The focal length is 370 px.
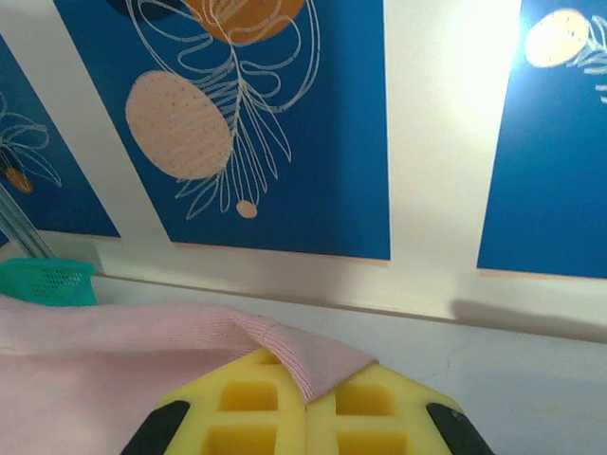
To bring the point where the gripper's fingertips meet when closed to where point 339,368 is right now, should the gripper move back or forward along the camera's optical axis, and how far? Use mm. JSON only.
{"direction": "back", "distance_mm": 18}

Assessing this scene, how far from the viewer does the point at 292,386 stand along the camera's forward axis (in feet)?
0.227

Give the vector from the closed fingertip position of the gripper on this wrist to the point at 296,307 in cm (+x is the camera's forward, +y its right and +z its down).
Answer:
(61.1, -1.1, 11.7)

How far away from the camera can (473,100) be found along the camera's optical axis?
40.2 centimetres

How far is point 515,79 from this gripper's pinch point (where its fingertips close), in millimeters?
402

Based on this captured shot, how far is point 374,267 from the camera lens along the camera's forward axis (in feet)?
1.984

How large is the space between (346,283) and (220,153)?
30.4 centimetres

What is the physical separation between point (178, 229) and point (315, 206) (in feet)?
0.926

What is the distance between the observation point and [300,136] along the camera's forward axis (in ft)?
1.612

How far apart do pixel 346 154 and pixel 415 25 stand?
0.556ft

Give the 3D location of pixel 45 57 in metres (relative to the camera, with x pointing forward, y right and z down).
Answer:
(0.530, -0.367, -0.245)

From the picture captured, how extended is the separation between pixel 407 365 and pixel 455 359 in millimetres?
74

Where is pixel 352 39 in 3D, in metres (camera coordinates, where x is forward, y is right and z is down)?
(0.398, 0.055, -0.203)

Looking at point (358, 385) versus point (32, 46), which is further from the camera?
point (32, 46)

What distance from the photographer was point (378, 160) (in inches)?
18.93

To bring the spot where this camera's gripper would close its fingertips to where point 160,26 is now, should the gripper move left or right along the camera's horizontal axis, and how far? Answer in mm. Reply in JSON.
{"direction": "left", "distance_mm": 173}

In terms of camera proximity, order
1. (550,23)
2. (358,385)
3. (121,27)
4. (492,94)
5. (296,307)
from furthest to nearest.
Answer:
(296,307)
(121,27)
(492,94)
(550,23)
(358,385)

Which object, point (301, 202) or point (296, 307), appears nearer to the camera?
point (301, 202)

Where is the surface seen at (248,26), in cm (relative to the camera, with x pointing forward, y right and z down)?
(42.1, -6.0, -23.0)

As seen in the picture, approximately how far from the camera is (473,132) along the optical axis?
0.423 m

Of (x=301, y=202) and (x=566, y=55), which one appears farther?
(x=301, y=202)

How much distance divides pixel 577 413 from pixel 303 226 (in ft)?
1.477

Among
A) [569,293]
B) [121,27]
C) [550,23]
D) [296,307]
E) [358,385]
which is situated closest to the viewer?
[358,385]

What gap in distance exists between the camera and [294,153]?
51.1cm

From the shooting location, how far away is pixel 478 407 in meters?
0.513

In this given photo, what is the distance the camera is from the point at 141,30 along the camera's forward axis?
1.518 feet

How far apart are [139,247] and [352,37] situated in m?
0.585
